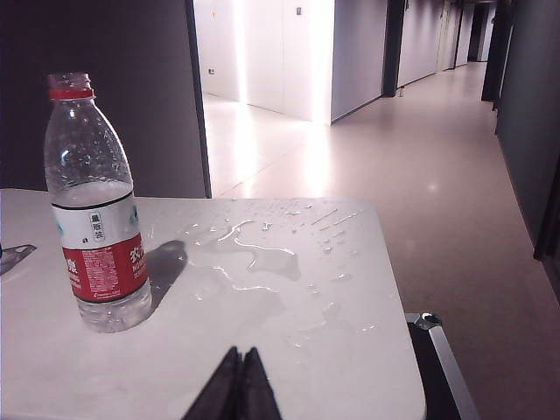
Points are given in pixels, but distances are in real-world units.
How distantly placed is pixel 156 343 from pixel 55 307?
134 millimetres

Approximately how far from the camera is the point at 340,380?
32.2cm

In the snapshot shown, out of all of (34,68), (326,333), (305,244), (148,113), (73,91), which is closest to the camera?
(73,91)

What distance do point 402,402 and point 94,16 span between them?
1.997m

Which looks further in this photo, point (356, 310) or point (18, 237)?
point (18, 237)

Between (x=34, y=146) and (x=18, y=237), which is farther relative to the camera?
(x=34, y=146)

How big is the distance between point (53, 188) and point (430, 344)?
0.689m

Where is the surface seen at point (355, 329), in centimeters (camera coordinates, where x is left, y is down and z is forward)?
(-6.7, 11.5, 37.9)

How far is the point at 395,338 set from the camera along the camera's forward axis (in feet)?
1.204

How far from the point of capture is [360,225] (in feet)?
1.956

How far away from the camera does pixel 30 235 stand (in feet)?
1.884

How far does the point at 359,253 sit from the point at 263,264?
0.414 feet

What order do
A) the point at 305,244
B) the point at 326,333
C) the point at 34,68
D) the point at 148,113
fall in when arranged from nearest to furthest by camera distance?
the point at 326,333 < the point at 305,244 < the point at 34,68 < the point at 148,113

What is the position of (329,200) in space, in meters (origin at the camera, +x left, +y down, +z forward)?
(-0.077, -0.014, 0.689)

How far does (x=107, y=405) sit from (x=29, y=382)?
0.076 m

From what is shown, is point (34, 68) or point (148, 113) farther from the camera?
point (148, 113)

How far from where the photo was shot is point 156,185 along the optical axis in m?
2.348

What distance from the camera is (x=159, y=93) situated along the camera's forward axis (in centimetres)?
226.5

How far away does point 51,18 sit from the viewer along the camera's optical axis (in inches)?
61.26

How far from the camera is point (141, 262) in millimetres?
378

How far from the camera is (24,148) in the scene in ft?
5.002

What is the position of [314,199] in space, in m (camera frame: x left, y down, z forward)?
(-0.052, -0.015, 0.694)

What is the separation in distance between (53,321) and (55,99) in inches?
8.62
